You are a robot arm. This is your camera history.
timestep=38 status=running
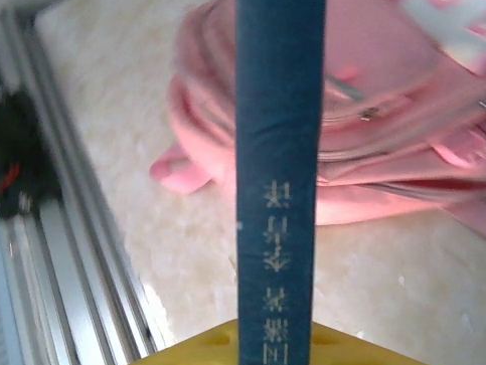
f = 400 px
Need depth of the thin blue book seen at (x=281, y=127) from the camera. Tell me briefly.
Close to 1.6 inches.

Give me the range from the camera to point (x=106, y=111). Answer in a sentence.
It's 19.2 inches away.

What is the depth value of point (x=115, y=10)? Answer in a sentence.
The depth is 23.0 inches.

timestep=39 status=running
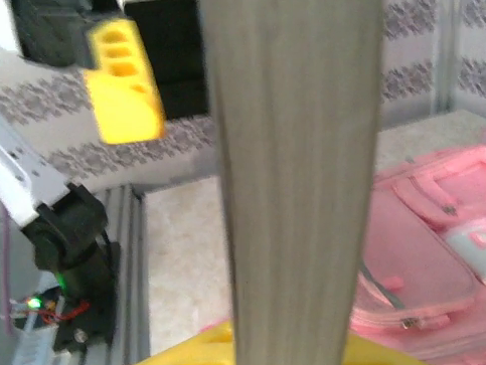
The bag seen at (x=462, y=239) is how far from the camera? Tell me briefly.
16.6 inches or so.

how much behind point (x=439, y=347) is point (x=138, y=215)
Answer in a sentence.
My estimate is 15.6 inches.

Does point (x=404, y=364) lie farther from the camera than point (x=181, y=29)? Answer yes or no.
No

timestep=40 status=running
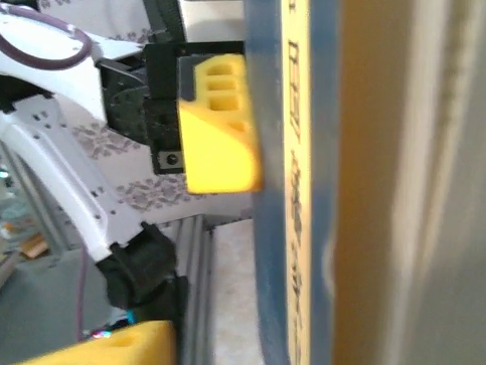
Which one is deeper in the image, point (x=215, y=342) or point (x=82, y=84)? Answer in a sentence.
Point (x=215, y=342) is more distant.

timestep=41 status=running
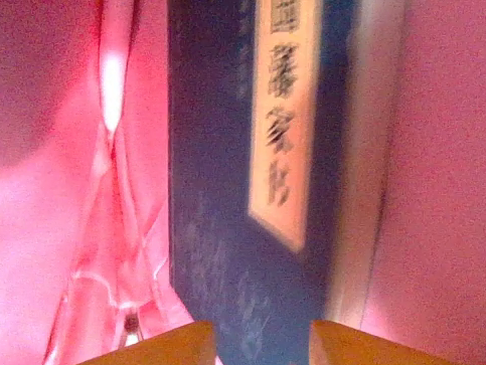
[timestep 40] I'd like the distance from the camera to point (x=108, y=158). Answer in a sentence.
It's roughly 30.6 inches from the lens.

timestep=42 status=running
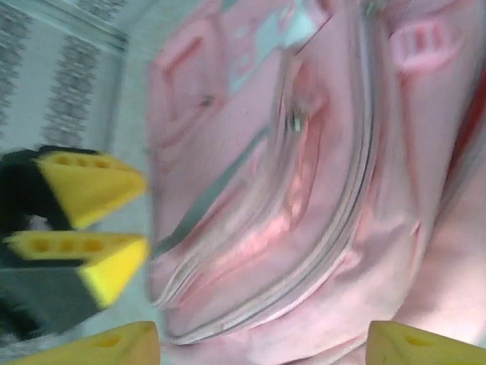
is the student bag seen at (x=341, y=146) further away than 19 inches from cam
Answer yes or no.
No

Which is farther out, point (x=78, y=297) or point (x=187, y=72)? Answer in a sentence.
I'd go with point (x=187, y=72).

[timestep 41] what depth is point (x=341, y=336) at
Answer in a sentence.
It's about 3.1 inches away.

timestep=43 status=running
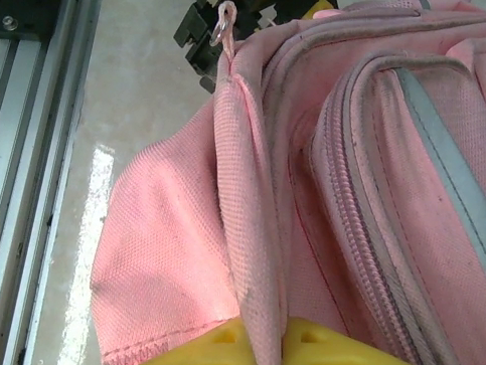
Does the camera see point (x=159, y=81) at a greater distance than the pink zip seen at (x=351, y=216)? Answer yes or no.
Yes

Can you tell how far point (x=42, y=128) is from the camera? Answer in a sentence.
It's about 14.7 inches away.

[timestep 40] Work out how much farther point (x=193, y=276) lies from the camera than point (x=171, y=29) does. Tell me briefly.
15.2 inches farther.

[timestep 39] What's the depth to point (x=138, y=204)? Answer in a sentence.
Its depth is about 29.8 inches.

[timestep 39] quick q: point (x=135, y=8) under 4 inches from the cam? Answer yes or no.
No

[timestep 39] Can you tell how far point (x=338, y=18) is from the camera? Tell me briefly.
Estimated at 1.5 inches.

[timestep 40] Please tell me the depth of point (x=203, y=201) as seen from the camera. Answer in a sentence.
It's 32.5 inches away.

